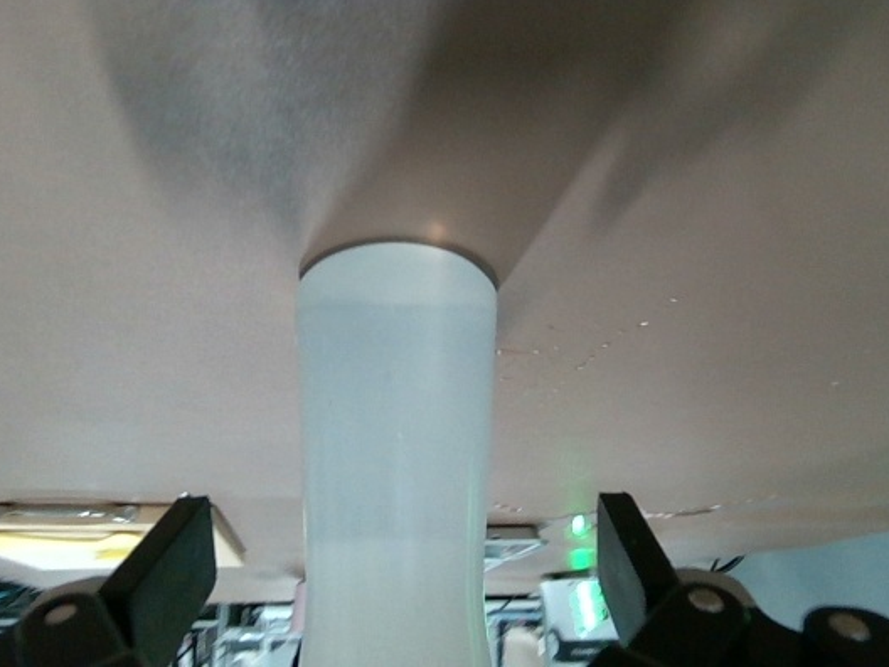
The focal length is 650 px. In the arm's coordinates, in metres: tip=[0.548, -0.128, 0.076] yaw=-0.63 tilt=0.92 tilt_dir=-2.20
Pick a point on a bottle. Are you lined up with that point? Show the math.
Bottle: at (396, 432)
Spot straight below the gripper: (411, 231)
Gap right in the picture ~ -0.005 m
Gap up in the picture ~ -0.017 m
Picture right, in the arm's axes = (cos(yaw), sin(yaw)) = (cos(-0.63), sin(-0.63)) = (0.808, -0.589)
Picture up, in the arm's axes = (-sin(yaw), cos(yaw)) = (0.589, 0.808)
Move = gap right * picture right + gap up * picture up = -0.005 * (0.808, -0.589) + (-0.017) * (0.589, 0.808) = (-0.014, -0.011) m
Target = tip + move = (0.548, -0.128) + (-0.014, -0.011) = (0.534, -0.139) m
Distance to move = sqrt((-0.014)**2 + (-0.011)**2) = 0.018 m
Lined up (within 0.02 m)? 0.018 < 0.02, so yes
